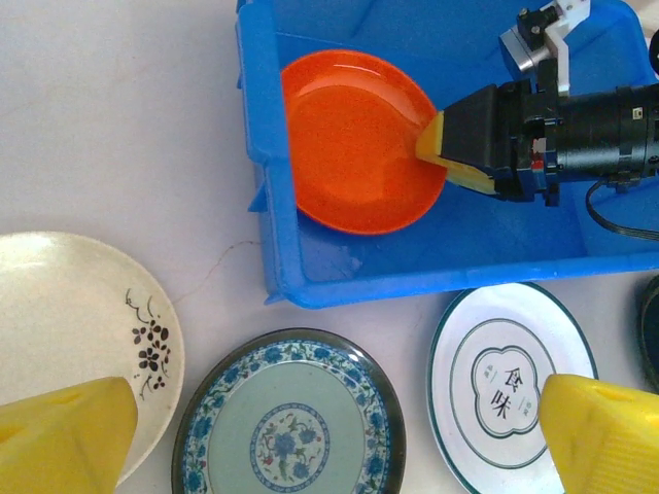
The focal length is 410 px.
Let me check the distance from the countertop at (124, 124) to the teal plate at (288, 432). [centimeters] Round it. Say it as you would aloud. Twenty-three centimetres.
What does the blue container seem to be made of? Plastic
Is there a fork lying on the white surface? No, there is no fork in view.
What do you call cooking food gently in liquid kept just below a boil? Simmering
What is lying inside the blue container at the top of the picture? An orange plate
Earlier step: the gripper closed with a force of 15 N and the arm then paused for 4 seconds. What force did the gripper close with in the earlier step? The gripper closed with a force of 15 N.
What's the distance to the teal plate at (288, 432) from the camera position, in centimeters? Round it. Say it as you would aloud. Twenty-six centimetres.
